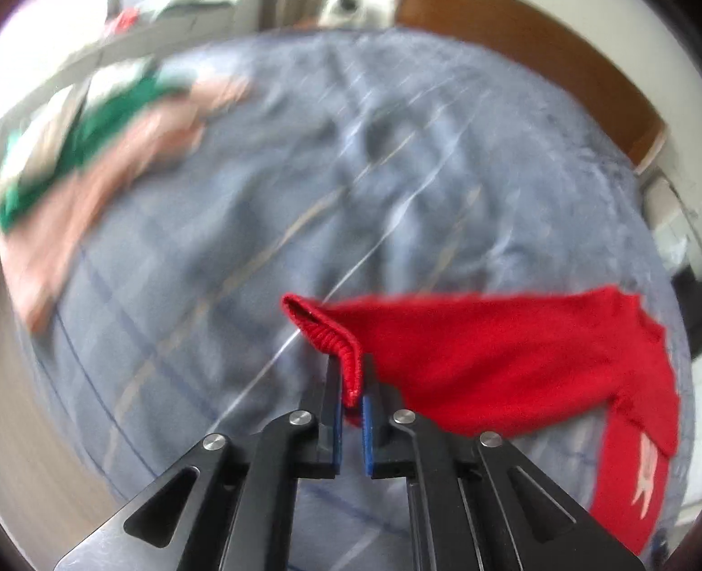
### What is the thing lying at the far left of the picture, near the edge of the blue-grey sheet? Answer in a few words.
A pile of pink, green and white cloth

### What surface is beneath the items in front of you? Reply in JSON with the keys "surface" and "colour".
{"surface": "bed with a patterned sheet", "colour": "blue-grey"}

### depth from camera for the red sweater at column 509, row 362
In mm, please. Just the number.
150

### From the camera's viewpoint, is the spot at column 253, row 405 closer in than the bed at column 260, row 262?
yes

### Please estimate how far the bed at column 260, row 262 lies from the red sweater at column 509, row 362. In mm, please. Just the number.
165

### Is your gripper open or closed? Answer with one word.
Closed

